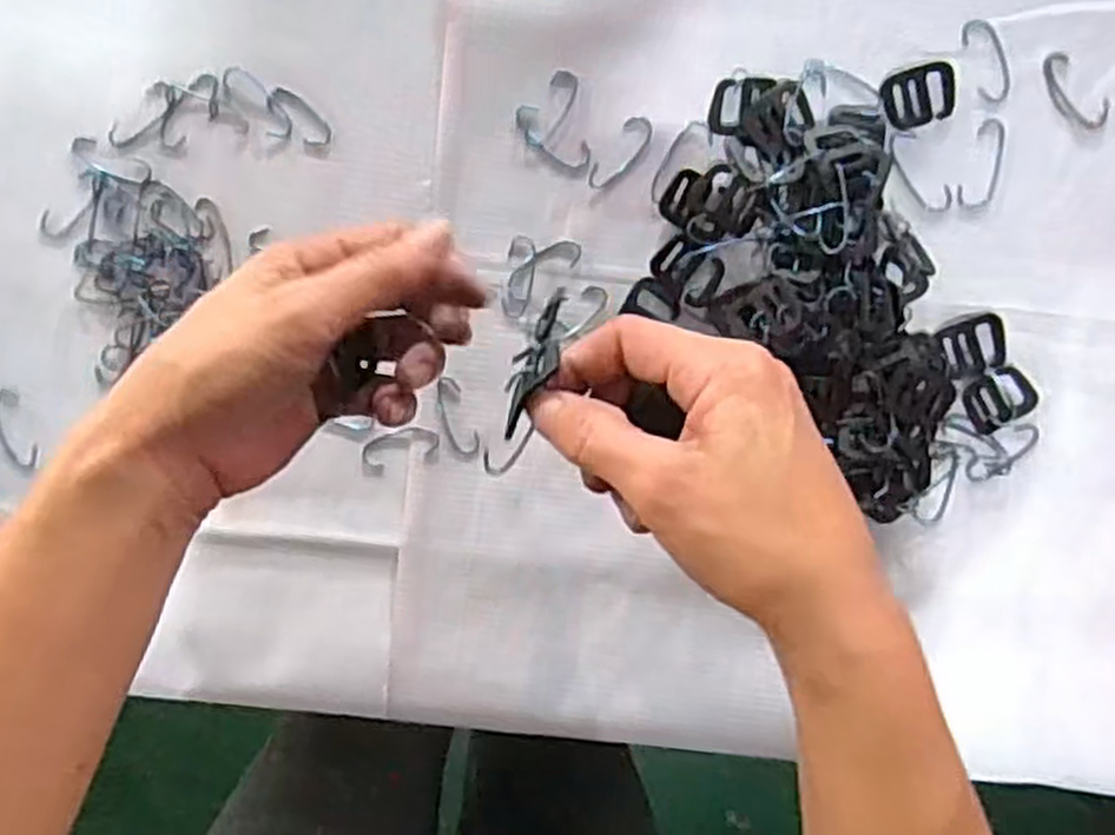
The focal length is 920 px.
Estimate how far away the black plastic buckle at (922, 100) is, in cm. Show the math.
Opposite edges: (882, 107), (956, 83)
True size: about 3.5 cm
Size in the image = sqrt((956 - 882)^2 + (107 - 83)^2) = 78 px
Depth = focal length * true size / size in the image = 920 * 3.5 / 78 = 41.3 cm
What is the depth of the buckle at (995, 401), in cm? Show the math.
Opposite edges: (966, 415), (1029, 381)
True size: about 3.4 cm
Size in the image = sqrt((1029 - 966)^2 + (415 - 381)^2) = 72 px
Depth = focal length * true size / size in the image = 920 * 3.4 / 72 = 43.4 cm
